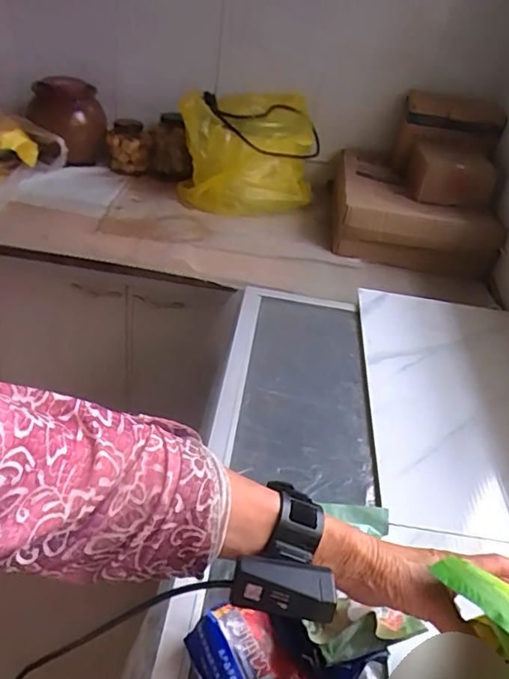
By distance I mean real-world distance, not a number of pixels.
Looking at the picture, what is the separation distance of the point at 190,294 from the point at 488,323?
0.663 m

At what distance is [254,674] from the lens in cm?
47.2

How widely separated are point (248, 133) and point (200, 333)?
1.695 ft

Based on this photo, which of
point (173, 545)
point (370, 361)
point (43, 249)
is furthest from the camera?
point (43, 249)

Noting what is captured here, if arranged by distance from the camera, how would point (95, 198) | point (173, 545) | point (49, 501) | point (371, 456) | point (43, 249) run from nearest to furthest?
point (49, 501), point (173, 545), point (371, 456), point (43, 249), point (95, 198)

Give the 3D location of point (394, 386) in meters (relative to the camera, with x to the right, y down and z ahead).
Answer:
(0.232, 0.078, 0.899)

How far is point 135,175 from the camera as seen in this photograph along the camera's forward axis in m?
1.623

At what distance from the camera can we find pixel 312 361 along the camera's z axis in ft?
3.106

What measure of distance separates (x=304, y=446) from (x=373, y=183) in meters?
0.891

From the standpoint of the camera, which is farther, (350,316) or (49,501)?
(350,316)

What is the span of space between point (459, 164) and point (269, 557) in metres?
1.210

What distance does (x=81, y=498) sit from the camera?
324 mm

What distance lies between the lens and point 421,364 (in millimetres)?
970

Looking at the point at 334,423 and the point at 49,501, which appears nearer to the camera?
the point at 49,501

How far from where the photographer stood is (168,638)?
0.528 metres

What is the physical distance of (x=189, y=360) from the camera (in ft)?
4.444

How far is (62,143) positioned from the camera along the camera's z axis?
146.5 centimetres

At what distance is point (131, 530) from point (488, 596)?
24.7 centimetres

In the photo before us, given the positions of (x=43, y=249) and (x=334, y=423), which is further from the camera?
(x=43, y=249)

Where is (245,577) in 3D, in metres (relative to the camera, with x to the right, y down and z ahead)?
(-0.006, 0.160, 0.363)

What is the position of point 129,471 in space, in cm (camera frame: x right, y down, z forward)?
(-8.3, 8.7, 35.9)

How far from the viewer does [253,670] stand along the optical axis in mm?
473

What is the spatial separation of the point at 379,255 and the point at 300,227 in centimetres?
22.1
